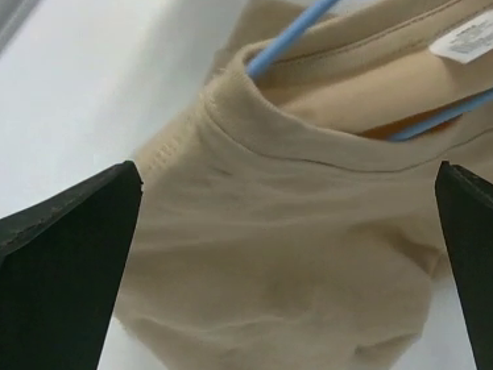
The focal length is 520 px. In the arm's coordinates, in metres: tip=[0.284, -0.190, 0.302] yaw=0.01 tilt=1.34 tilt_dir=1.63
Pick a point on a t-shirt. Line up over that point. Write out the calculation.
T-shirt: pixel (280, 245)
Spot straight below the gripper: (378, 300)
Gap right in the picture ≈ -0.024 m
Gap up in the picture ≈ -0.001 m
Picture right, in the arm's axes = (cos(yaw), sin(yaw)) = (cos(0.01), sin(0.01)) = (1.000, 0.010)
Picture up, in the arm's axes = (-sin(yaw), cos(yaw)) = (-0.010, 1.000)
Move = gap right × picture right + gap up × picture up = -0.024 × (1.000, 0.010) + (-0.001) × (-0.010, 1.000) = (-0.024, -0.001) m
New position = tip + move = (0.284, -0.190) + (-0.024, -0.001) = (0.260, -0.191) m
Distance to move = √((-0.024)² + (-0.001)²) = 0.024 m
Already lined up (within 0.02 m)? 0.024 ≥ 0.02, so no
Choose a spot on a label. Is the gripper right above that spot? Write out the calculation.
Label: pixel (488, 36)
Spot straight below the gripper: (378, 300)
Gap right in the picture ≈ 0.066 m
Gap up in the picture ≈ 0.049 m
Picture right, in the arm's axes = (cos(yaw), sin(yaw)) = (cos(0.01), sin(0.01)) = (1.000, 0.010)
Picture up, in the arm's axes = (-sin(yaw), cos(yaw)) = (-0.010, 1.000)
Move = gap right × picture right + gap up × picture up = 0.066 × (1.000, 0.010) + 0.049 × (-0.010, 1.000) = (0.066, 0.050) m
New position = tip + move = (0.284, -0.190) + (0.066, 0.050) = (0.350, -0.140) m
Distance to move = √(0.066² + 0.050²) = 0.083 m
Lined up (within 0.02 m)? 0.083 ≥ 0.02, so no
